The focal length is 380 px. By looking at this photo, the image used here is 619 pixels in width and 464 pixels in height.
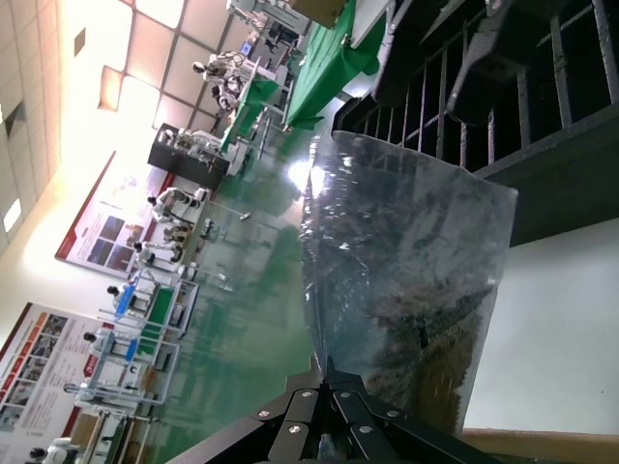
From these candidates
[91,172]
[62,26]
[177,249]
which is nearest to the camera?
[177,249]

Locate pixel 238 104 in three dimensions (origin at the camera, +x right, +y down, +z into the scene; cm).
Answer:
(-109.6, -200.6, 606.3)

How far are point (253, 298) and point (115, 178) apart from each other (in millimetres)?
5272

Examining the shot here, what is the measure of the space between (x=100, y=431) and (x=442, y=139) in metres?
6.675

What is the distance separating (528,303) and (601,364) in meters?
0.098

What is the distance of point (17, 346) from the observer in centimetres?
624.8

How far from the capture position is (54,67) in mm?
5932

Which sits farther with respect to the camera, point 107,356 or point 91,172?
point 91,172

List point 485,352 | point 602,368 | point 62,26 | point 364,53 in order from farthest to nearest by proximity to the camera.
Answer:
point 62,26 → point 364,53 → point 485,352 → point 602,368

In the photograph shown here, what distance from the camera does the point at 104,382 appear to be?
606.2cm

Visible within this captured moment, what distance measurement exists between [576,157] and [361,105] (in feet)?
1.517

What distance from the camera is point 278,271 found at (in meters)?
3.653

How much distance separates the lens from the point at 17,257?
6671 mm

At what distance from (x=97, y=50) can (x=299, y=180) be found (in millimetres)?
5737

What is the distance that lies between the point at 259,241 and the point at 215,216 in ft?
11.743

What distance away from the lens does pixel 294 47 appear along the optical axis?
5.831m

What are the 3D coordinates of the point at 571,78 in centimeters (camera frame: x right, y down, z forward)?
(25.5, -14.6, 36.2)

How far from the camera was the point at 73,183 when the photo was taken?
24.323 ft

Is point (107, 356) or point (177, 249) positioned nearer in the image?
point (177, 249)

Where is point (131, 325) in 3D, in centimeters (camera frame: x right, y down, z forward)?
(-297.9, 161.2, 639.1)

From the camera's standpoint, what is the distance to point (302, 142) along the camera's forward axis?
4.512 meters

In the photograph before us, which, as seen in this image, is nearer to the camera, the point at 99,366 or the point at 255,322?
the point at 255,322

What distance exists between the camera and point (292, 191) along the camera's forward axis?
413.2cm
